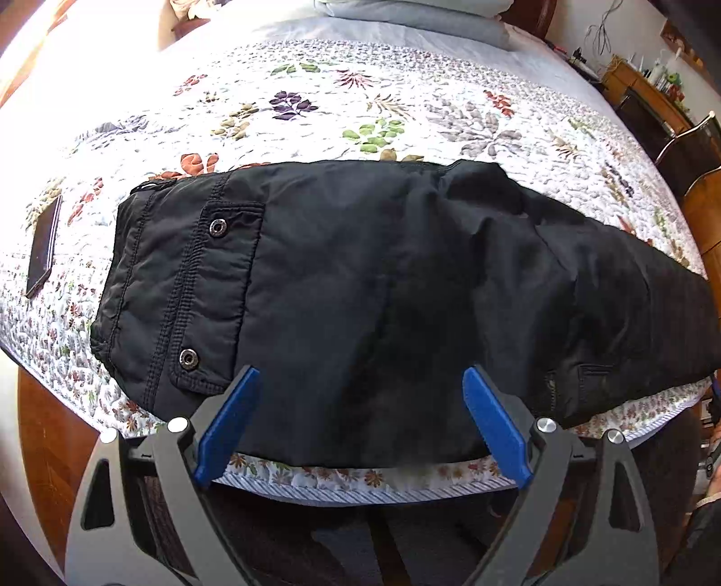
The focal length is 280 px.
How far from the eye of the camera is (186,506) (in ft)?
0.13

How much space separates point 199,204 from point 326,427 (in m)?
0.20

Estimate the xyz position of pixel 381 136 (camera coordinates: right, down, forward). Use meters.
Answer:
(0.026, -0.229, 0.347)

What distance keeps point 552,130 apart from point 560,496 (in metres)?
0.68

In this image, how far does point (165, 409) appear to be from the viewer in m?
0.15

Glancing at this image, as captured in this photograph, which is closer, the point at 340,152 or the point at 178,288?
the point at 178,288

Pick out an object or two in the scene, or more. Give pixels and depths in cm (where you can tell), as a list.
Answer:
- dark phone (43,246)
- floral quilt (406,113): 38.6 cm

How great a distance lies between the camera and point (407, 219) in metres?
0.21

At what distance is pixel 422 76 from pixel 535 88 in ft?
1.11

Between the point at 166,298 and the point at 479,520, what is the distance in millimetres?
927

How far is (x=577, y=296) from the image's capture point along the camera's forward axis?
20.4 cm

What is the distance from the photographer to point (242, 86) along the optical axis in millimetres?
387

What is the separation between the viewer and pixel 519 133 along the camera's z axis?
0.41m

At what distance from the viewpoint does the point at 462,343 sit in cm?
19.6

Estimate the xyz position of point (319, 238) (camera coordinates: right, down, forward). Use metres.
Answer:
(-0.032, -0.043, 0.195)

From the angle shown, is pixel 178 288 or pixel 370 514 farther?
pixel 370 514

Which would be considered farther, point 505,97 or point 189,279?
point 505,97

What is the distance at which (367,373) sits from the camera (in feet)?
0.59
